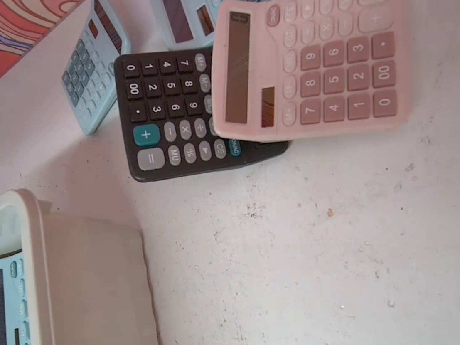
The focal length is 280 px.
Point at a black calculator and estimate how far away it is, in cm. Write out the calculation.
Location: (174, 145)
Edges: (190, 50), (210, 171)
Apparent span = √((210 − 190)² + (171 − 50)²) = 123 px
Physical span ≈ 11.9 cm
Distance = focal length × physical span ÷ apparent span = 280 × 11.9 ÷ 123 = 27.1 cm
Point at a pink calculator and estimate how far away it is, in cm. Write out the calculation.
Location: (310, 55)
Edges: (212, 69), (408, 47)
Apparent span = √((408 − 212)² + (69 − 47)²) = 197 px
Physical span ≈ 15.7 cm
Distance = focal length × physical span ÷ apparent span = 280 × 15.7 ÷ 197 = 22.3 cm
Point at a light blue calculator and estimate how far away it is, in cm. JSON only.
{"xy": [3, 289], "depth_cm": 32.8}
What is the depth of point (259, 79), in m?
0.248
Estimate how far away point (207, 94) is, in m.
0.271
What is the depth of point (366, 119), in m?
0.217
